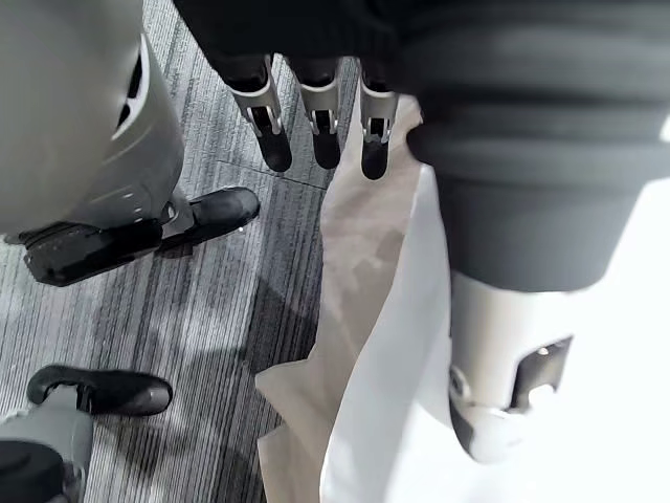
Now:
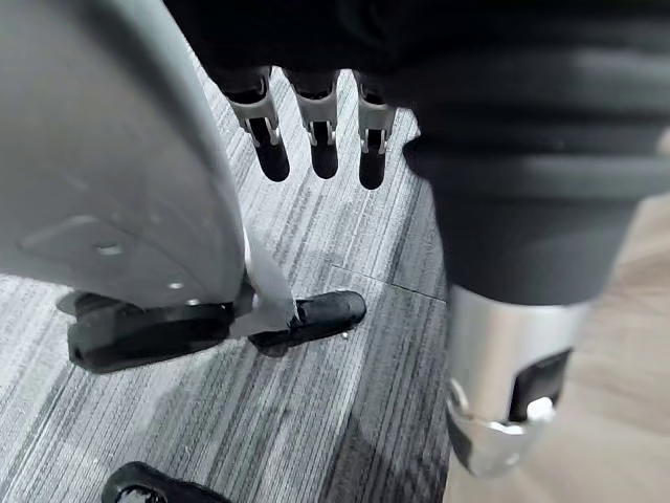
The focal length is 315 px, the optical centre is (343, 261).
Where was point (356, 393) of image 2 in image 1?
[260, 278]
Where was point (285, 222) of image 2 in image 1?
hidden
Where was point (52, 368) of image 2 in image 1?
out of view
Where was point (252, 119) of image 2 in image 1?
on the gripper
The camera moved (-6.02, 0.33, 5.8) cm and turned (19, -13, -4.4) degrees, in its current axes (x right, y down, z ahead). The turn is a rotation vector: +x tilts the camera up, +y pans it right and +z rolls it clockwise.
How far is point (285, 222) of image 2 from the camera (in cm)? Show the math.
Same point in image 1: hidden, so can't triangulate
Estimated depth: about 64.0 cm
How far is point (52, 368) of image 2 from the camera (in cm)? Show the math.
Same point in image 1: out of view, so can't triangulate
Estimated depth: about 57.2 cm
